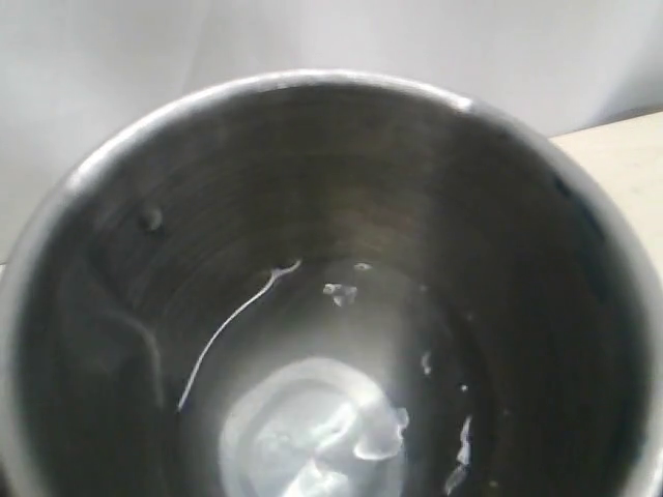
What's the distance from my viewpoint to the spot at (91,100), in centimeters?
about 19.0 centimeters

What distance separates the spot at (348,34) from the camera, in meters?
about 0.207 meters

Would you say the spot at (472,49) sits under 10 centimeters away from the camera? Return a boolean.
false

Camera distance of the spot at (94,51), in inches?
about 7.0 inches

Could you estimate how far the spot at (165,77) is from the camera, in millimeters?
about 193 millimeters

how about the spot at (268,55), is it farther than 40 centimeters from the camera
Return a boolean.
false

